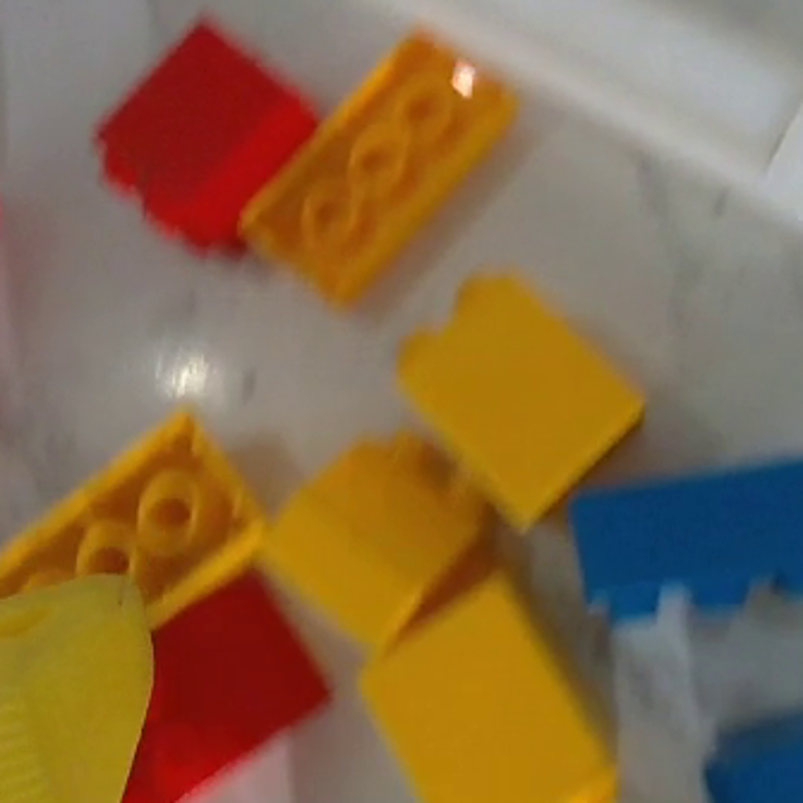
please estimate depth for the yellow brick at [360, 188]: About 21.7 cm from the camera.
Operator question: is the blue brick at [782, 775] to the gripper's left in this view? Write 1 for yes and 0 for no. 0
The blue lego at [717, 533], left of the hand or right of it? I'm going with right.
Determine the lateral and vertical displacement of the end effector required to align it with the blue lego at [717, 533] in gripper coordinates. The sideways and vertical offset from the gripper's axis to the blue lego at [717, 533] is 3.9 cm to the right and 4.0 cm down.
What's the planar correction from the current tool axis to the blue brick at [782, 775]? Go 4.7 cm to the right and 6.9 cm down.
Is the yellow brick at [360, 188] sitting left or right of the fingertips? Confirmed: left.
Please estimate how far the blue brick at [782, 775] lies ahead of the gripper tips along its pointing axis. 3.7 cm.
